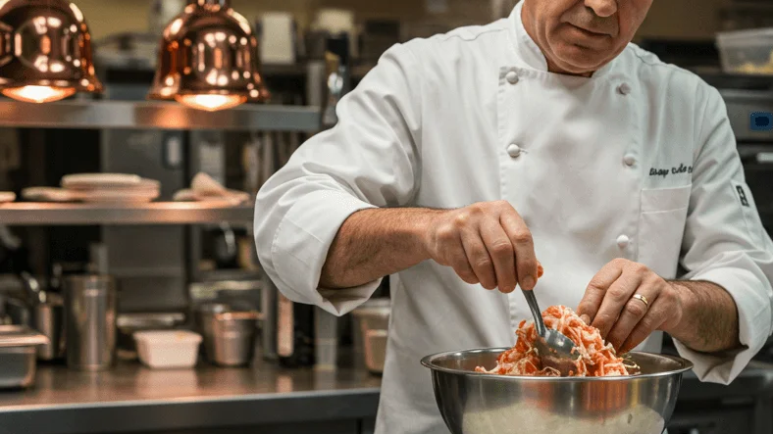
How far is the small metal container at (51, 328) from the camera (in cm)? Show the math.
Edges: (46, 292), (49, 361)
True size: about 18.9 cm
Apparent size = sqrt((49 - 46)^2 + (361 - 292)^2) = 69 px
Focal length: about 1320 px
Depth = focal length * true size / apparent size = 1320 * 18.9 / 69 = 361.6 cm
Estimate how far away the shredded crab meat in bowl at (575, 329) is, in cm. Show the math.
Edges: (474, 370), (639, 370)
True size: about 22.3 cm
Apparent size = 639 - 474 = 165 px
Depth = focal length * true size / apparent size = 1320 * 22.3 / 165 = 178.4 cm
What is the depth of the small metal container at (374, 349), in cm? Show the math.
Edges: (375, 329), (372, 374)
True size: about 11.7 cm
Apparent size = sqrt((375 - 372)^2 + (374 - 329)^2) = 45 px
Depth = focal length * true size / apparent size = 1320 * 11.7 / 45 = 343.2 cm
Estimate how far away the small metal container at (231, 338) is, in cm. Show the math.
Edges: (234, 311), (234, 366)
True size: about 15.4 cm
Apparent size = 366 - 311 = 55 px
Depth = focal length * true size / apparent size = 1320 * 15.4 / 55 = 369.6 cm
